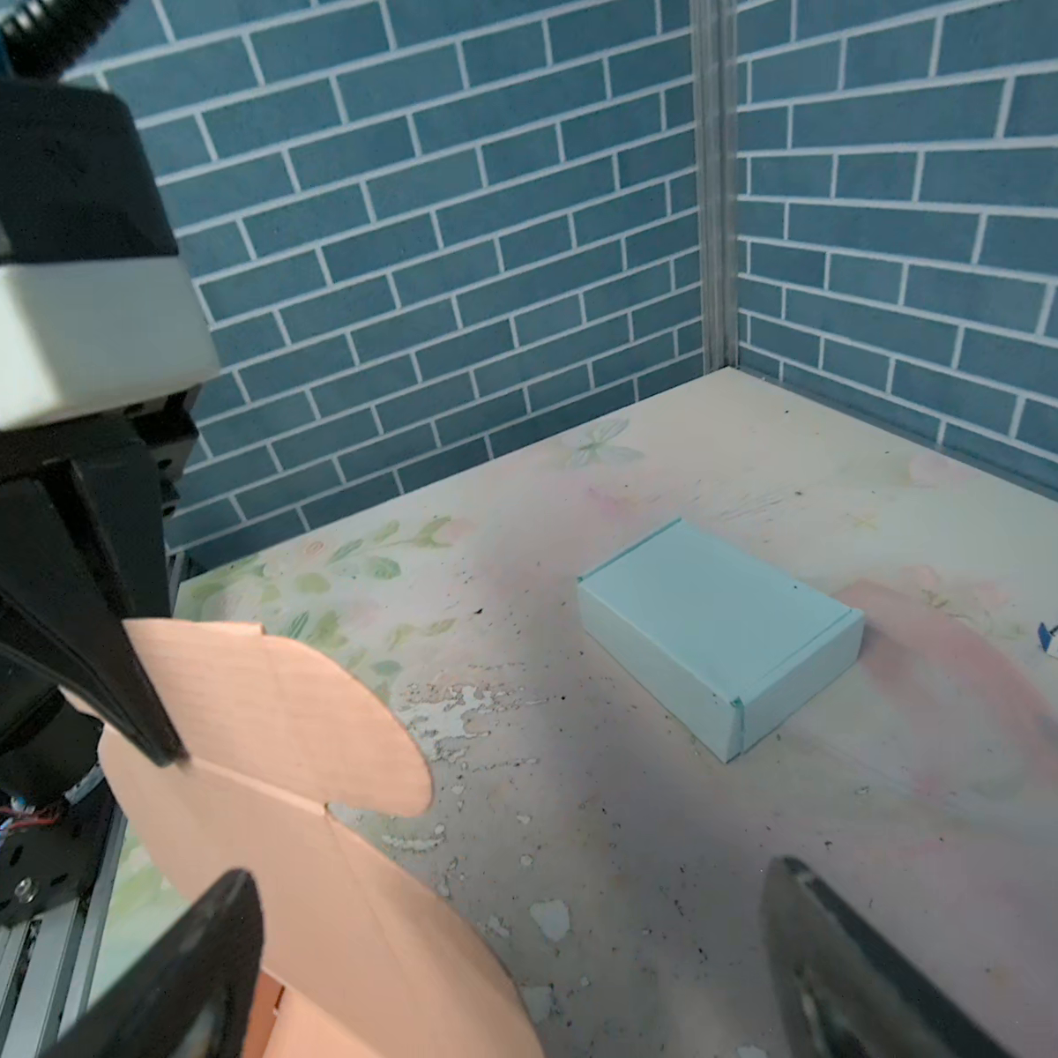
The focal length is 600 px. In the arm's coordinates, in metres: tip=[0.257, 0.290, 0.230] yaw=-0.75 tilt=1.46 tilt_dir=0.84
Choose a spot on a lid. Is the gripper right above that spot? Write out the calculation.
Lid: at (283, 733)
Where the gripper would land: (538, 1013)
Gap right in the picture ≈ -0.045 m
Gap up in the picture ≈ 0.035 m
Picture right, in the arm's axes = (cos(yaw), sin(yaw)) = (cos(-0.75), sin(-0.75)) = (0.732, -0.682)
Picture up, in the arm's axes = (-sin(yaw), cos(yaw)) = (0.682, 0.732)
Move = gap right * picture right + gap up * picture up = -0.045 * (0.732, -0.682) + 0.035 * (0.682, 0.732) = (-0.009, 0.056) m
Target = tip + move = (0.257, 0.290) + (-0.009, 0.056) = (0.248, 0.346) m
Distance to move = sqrt((-0.009)^2 + 0.056^2) = 0.057 m
Lined up (within 0.02 m)? 0.057 >= 0.02, so no
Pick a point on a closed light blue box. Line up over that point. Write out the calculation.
Closed light blue box: at (722, 631)
Where the gripper would land: (538, 1013)
Gap right in the picture ≈ 0.109 m
Gap up in the picture ≈ 0.232 m
Picture right, in the arm's axes = (cos(yaw), sin(yaw)) = (cos(-0.75), sin(-0.75)) = (0.732, -0.682)
Picture up, in the arm's axes = (-sin(yaw), cos(yaw)) = (0.682, 0.732)
Move = gap right * picture right + gap up * picture up = 0.109 * (0.732, -0.682) + 0.232 * (0.682, 0.732) = (0.238, 0.095) m
Target = tip + move = (0.257, 0.290) + (0.238, 0.095) = (0.495, 0.385) m
Distance to move = sqrt(0.238^2 + 0.095^2) = 0.256 m
Already lined up (within 0.02 m)? 0.256 >= 0.02, so no
